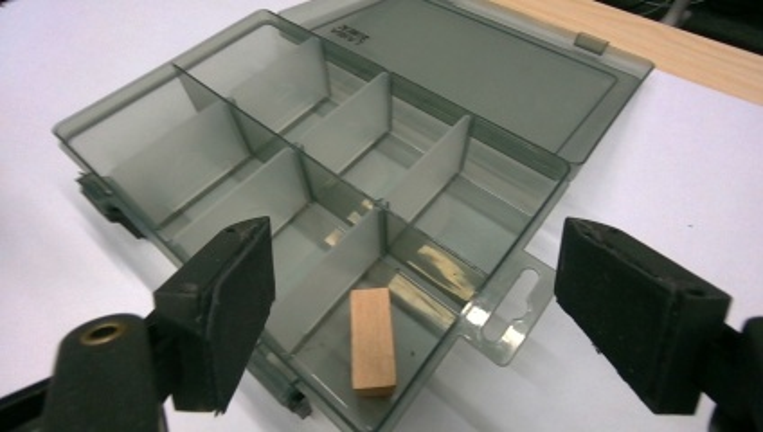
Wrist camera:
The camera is 165 mm above the tabletop.
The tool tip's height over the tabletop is 66 mm.
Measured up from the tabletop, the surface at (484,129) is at 37 mm.
